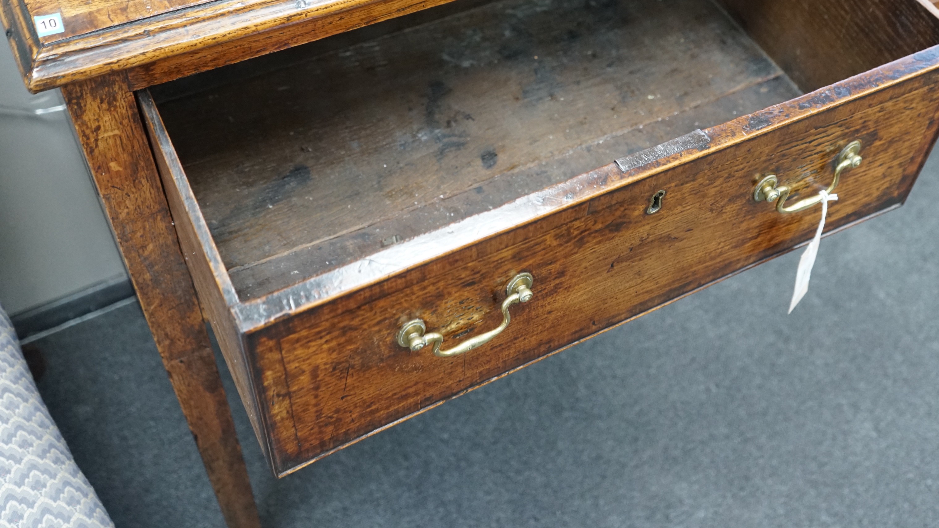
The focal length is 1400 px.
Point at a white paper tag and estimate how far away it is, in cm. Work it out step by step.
Pixel: (810, 255)
Endpoints: (790, 313), (829, 194)
Span in the image = √((829 - 790)² + (313 - 194)²) = 125 px
Physical span ≈ 8.7 cm
Depth = focal length × physical span / span in the image = 1400 × 8.7 / 125 = 97.4 cm
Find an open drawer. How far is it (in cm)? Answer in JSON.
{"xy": [541, 165], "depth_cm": 103.4}
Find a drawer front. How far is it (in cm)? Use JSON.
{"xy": [597, 256], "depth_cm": 88.3}
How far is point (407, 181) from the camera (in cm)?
101.3
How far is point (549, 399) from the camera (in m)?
1.288
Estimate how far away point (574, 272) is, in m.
0.883
